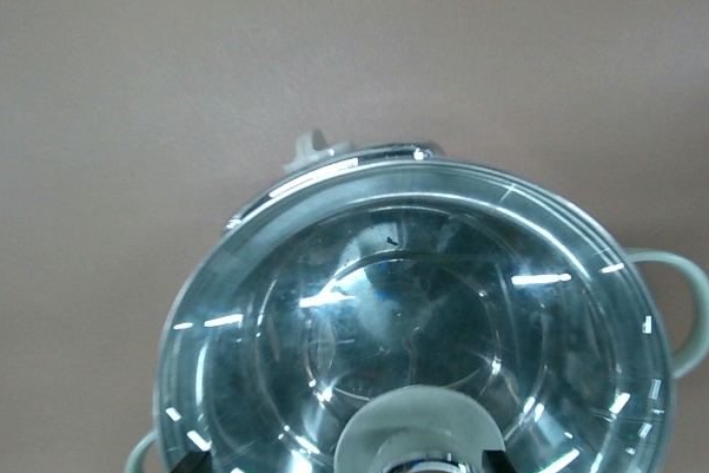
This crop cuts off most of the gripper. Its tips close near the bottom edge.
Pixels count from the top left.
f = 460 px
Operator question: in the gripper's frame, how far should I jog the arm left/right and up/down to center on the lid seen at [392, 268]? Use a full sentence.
The sideways and vertical offset from the gripper's axis to the lid seen at [392, 268] is 0.020 meters right and 0.064 meters up.
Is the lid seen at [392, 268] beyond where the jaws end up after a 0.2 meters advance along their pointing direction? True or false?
False
